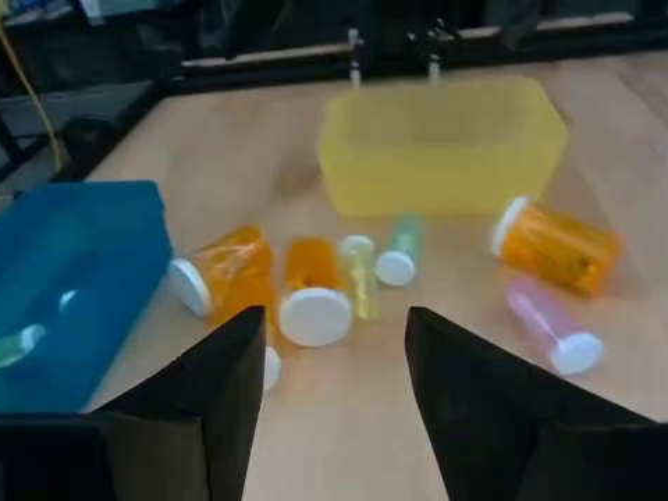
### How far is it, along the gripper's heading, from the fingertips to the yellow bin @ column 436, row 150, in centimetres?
Around 24.1 cm.

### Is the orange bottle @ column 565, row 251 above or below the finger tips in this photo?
Above.

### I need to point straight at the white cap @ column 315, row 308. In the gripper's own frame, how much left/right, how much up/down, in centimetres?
Right by 0.1 cm / down by 6.9 cm.

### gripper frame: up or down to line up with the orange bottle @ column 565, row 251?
Down.

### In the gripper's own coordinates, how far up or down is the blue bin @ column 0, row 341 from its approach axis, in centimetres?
Down by 11.0 cm.

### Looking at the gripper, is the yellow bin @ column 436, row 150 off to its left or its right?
Right.

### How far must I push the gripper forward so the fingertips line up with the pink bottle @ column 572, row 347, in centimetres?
Around 11.3 cm.

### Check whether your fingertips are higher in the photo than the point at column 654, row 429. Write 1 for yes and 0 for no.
1.

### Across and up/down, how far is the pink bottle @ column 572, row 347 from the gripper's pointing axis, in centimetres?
Right by 13.8 cm / down by 7.3 cm.

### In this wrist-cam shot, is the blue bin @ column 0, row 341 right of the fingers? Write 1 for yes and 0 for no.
0

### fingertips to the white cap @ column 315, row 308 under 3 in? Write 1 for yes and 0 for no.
0

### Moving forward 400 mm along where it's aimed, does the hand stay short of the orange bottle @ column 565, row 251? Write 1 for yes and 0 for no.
0

